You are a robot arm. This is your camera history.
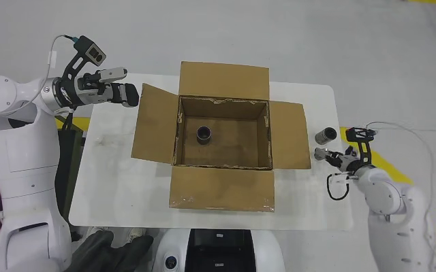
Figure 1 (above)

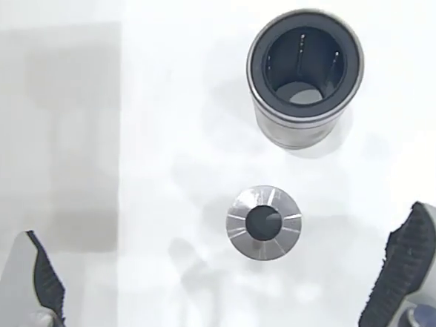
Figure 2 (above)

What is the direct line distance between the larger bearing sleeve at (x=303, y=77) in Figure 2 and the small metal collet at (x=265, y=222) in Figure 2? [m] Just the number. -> 0.098
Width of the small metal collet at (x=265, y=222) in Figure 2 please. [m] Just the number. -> 0.037
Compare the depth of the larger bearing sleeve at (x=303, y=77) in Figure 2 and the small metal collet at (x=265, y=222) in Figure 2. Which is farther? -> larger bearing sleeve
